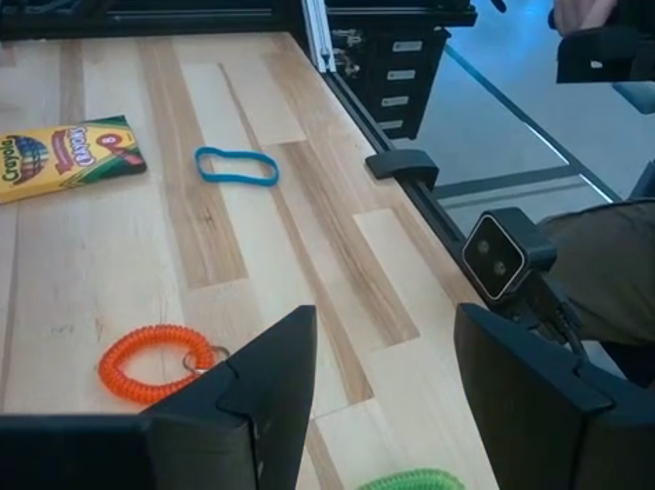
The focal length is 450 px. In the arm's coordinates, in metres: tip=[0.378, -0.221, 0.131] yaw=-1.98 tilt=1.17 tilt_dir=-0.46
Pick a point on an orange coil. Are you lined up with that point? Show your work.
Orange coil: at (165, 333)
Where the gripper would land, going straight down: below the image
Offset right in the image ≈ -0.100 m
Offset up in the image ≈ 0.079 m
Image right, in the arm's axes = (cos(yaw), sin(yaw)) = (cos(-1.98), sin(-1.98)) = (-0.398, -0.917)
Image up, in the arm's axes = (-sin(yaw), cos(yaw)) = (0.917, -0.398)
Move = offset right · image right + offset up · image up = -0.100 · (-0.398, -0.917) + 0.079 · (0.917, -0.398) = (0.112, 0.060) m
Goal = tip + move = (0.378, -0.221) + (0.112, 0.060) = (0.490, -0.161) m
Length of the move = √(0.112² + 0.060²) = 0.127 m
Lined up (within 0.02 m)? 0.127 ≥ 0.02, so no
